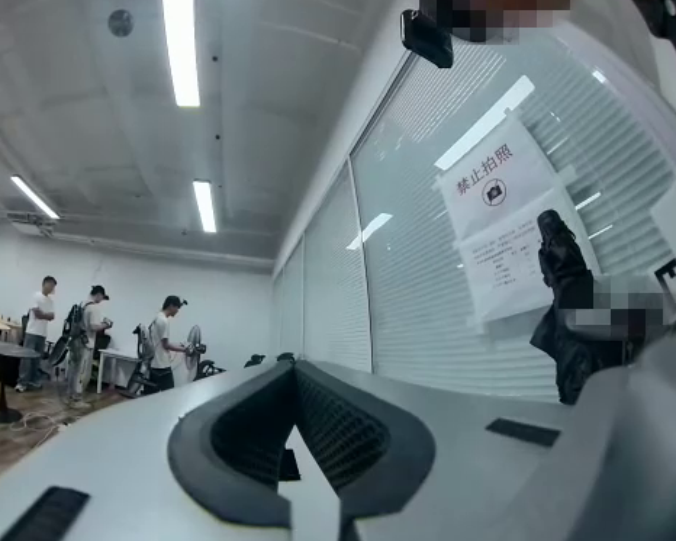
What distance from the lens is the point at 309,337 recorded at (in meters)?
1.807

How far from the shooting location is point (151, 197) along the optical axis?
3014 millimetres

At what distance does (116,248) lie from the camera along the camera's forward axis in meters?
3.028

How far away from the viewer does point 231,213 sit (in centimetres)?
368.3

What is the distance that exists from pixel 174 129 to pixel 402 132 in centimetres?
281.4

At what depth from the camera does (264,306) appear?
414.9 centimetres

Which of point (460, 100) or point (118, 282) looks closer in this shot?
point (460, 100)

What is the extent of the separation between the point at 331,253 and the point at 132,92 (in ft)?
9.398

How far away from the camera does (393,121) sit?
0.908 metres

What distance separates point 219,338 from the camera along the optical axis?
3.605 meters

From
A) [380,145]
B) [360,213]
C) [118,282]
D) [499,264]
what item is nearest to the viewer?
[499,264]

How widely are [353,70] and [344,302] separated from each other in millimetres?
1649

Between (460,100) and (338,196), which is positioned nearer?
(460,100)

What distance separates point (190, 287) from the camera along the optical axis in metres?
3.589

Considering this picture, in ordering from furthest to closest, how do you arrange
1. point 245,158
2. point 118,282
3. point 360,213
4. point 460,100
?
point 118,282
point 245,158
point 360,213
point 460,100

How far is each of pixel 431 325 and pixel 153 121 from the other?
3.382 meters

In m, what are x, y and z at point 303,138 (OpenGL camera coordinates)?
(-0.371, 1.613, -2.368)

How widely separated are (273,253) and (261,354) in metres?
2.011

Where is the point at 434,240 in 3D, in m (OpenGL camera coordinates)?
(0.317, 0.095, -0.703)

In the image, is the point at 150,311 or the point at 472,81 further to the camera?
the point at 150,311

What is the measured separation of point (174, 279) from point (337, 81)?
4155 millimetres

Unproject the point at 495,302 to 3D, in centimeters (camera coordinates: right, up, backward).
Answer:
(38.6, -8.2, -49.7)

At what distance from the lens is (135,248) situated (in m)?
2.905
